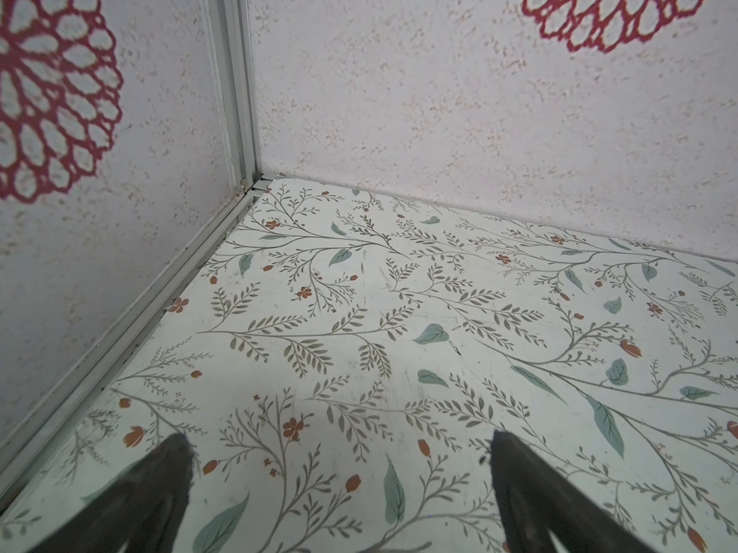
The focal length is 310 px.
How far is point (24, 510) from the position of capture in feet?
0.494

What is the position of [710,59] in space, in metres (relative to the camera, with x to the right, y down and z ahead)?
(0.332, -0.198, 0.323)

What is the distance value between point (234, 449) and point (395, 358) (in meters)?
0.171

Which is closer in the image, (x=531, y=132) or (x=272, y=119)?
(x=531, y=132)

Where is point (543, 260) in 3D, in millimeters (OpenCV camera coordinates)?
(188, -16, 349)

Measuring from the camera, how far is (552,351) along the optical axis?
0.866 ft

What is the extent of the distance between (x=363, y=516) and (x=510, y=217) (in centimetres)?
37.8

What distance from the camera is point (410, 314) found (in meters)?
0.275

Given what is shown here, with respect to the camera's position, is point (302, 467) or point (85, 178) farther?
point (85, 178)

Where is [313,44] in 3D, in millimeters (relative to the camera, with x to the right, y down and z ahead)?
(-66, -257, 359)

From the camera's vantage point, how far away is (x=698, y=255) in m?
0.393

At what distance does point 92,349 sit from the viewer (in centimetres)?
25.8

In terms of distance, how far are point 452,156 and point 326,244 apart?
0.695 ft

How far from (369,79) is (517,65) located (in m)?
0.164

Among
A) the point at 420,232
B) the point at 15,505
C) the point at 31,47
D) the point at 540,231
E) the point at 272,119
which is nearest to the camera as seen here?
the point at 15,505

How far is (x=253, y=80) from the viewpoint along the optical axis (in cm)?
39.4

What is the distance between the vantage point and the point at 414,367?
0.239 metres

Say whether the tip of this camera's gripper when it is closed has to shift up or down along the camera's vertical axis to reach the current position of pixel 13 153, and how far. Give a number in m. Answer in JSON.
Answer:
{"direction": "up", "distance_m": 0.125}

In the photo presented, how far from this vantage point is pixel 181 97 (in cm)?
32.0

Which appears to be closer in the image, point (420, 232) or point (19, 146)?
point (19, 146)

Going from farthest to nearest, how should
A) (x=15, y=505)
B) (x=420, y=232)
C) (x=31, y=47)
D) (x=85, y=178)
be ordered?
(x=420, y=232)
(x=85, y=178)
(x=31, y=47)
(x=15, y=505)

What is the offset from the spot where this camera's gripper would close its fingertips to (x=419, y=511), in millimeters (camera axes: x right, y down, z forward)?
(34, 74, 81)

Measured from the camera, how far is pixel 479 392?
0.231 metres

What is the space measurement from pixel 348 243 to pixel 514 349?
0.183 m

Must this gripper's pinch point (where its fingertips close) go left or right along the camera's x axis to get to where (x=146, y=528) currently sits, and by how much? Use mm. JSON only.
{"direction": "left", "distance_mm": 44}

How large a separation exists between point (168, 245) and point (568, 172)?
49.3cm

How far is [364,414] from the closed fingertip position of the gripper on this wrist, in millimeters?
120
